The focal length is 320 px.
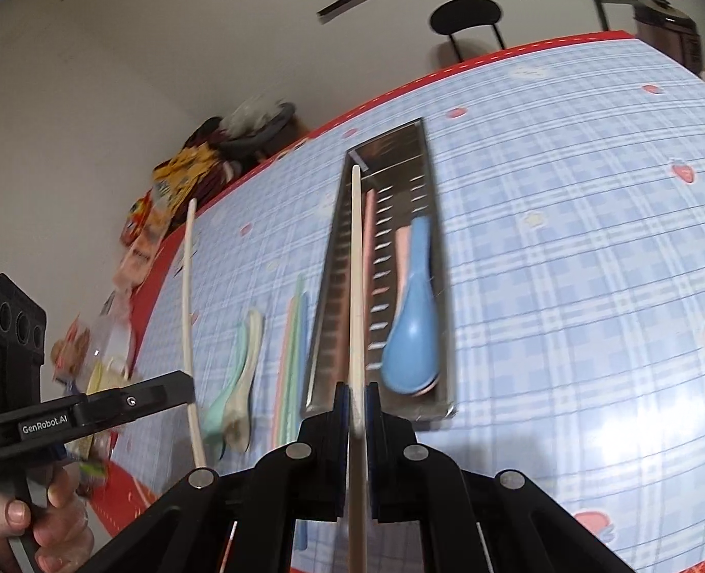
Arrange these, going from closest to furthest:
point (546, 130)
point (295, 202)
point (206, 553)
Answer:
point (206, 553), point (546, 130), point (295, 202)

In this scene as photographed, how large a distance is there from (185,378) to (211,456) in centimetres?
16.2

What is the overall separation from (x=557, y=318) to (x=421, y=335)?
0.088 meters

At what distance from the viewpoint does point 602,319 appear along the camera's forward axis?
5.64 inches

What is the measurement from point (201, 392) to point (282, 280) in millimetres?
167

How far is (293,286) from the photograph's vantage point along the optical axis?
1.070ft

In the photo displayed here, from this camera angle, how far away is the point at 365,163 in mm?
341

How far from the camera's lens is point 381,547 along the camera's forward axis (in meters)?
0.144

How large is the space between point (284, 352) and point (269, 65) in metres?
1.238

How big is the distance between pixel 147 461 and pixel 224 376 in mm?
223

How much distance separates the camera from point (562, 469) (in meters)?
0.117

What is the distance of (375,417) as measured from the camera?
96 mm

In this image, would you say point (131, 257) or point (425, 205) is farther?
point (131, 257)

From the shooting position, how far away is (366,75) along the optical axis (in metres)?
1.041

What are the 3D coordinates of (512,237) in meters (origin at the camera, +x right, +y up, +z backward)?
(0.118, 0.038, -0.209)

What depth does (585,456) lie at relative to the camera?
0.113m

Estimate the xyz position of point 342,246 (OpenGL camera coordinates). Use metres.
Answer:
(-0.008, 0.033, -0.261)

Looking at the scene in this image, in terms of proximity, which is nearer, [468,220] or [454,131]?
[468,220]

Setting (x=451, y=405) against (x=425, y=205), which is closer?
(x=451, y=405)

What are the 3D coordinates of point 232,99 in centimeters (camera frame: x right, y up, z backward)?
(-52.5, 83.2, -113.6)

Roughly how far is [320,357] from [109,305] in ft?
2.484

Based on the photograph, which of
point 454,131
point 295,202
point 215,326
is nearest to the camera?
point 454,131

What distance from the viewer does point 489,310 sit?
0.192m
